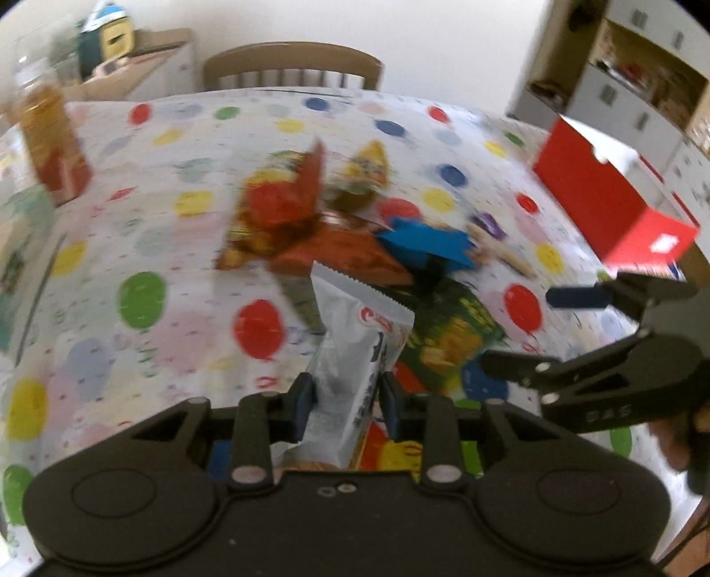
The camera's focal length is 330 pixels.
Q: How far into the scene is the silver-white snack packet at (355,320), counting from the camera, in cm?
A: 14.1
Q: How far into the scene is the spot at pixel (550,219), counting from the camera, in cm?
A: 36.4
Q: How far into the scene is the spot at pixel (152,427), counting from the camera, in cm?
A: 7.5
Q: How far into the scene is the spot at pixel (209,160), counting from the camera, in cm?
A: 33.4
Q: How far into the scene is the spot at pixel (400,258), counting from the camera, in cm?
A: 21.0
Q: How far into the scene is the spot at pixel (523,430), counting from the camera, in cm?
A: 7.9
